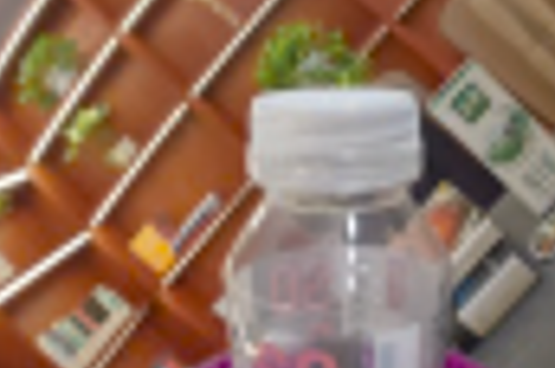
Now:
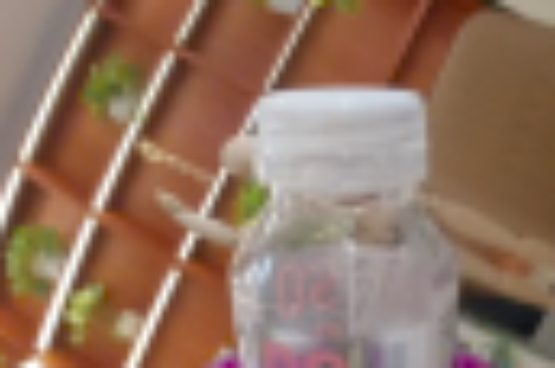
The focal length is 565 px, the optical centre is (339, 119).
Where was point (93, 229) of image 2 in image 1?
[113, 50]
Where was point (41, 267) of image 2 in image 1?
[53, 80]
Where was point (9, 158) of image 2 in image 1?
out of view
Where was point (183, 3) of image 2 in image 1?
out of view
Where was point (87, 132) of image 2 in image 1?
out of view
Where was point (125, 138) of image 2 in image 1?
out of view
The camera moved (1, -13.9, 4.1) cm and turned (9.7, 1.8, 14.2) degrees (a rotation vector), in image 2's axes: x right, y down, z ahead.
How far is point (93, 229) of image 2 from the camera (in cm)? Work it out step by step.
In image 1: (113, 50)
Lens distortion: too large to triangulate
Depth ≈ 248.6 cm
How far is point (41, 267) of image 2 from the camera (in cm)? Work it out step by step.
In image 1: (53, 80)
Lens distortion: too large to triangulate
Depth ≈ 240.8 cm
